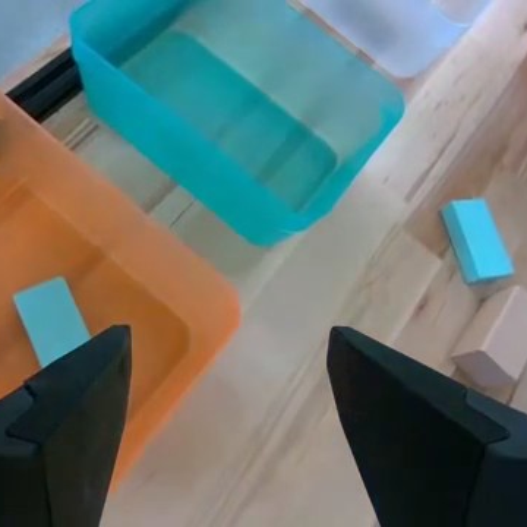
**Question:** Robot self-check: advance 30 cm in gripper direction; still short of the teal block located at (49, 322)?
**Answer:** no

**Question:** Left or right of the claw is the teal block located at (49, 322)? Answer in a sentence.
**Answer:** To reach the teal block located at (49, 322), the hand has to go left.

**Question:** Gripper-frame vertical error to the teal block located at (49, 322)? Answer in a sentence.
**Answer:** In the gripper's frame, the vertical correction needed to align with the teal block located at (49, 322) is 6.0 cm down.

